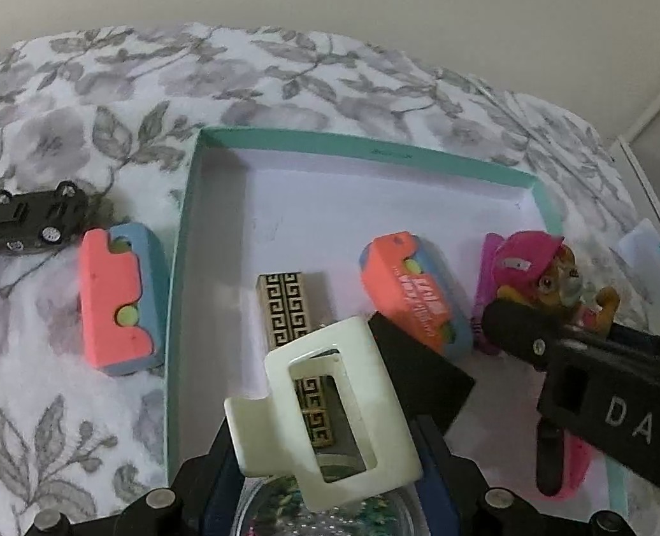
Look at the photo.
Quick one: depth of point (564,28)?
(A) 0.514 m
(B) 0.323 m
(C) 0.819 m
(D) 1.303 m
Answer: B
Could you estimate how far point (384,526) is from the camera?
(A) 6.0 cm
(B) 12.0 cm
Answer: B
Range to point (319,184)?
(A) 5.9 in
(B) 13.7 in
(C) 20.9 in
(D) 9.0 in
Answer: D
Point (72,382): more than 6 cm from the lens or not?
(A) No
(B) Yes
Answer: B
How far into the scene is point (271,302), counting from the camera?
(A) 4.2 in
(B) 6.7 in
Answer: B
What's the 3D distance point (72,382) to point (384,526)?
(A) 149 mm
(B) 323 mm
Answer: A
